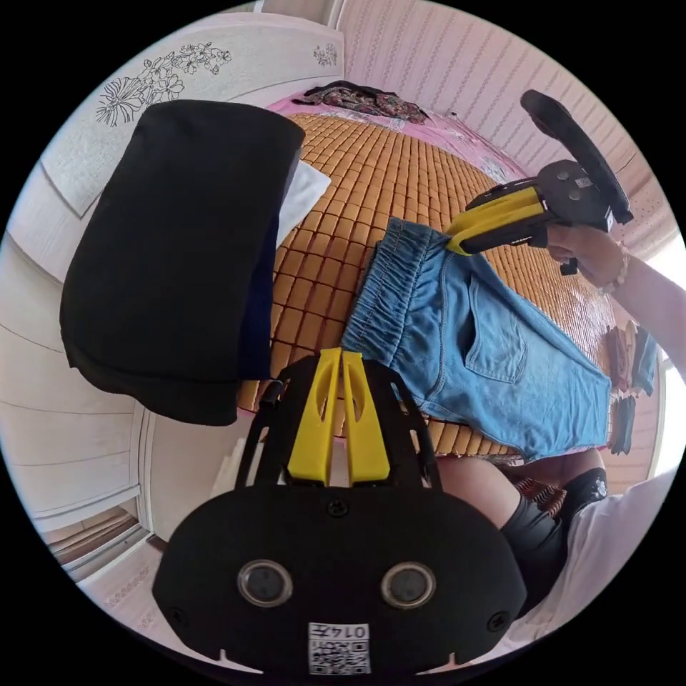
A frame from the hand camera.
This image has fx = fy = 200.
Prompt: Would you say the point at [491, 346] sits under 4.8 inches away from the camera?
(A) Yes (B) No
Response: (B)

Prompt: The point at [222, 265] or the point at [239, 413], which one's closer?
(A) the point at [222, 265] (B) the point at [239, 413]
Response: (A)

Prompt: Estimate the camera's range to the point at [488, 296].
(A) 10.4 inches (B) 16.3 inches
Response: (A)

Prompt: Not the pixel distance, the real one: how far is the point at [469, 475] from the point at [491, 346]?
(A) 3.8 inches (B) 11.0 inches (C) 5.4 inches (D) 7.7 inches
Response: (D)

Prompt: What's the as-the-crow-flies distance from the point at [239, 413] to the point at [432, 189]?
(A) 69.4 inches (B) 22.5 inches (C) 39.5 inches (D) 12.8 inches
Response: (B)

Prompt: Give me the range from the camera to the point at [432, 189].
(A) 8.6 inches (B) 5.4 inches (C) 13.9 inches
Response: (C)

